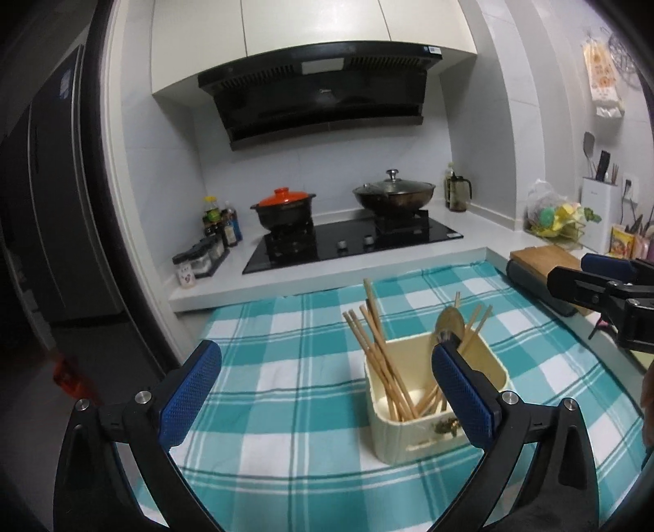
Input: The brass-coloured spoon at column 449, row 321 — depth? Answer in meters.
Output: 0.285 m
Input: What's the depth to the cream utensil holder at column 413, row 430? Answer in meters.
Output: 0.208 m
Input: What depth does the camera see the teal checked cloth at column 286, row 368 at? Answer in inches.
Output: 18.2 in
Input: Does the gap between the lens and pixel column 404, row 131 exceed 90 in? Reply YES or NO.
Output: NO
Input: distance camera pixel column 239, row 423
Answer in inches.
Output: 13.7 in
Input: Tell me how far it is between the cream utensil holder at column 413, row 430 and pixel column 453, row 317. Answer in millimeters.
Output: 145 mm
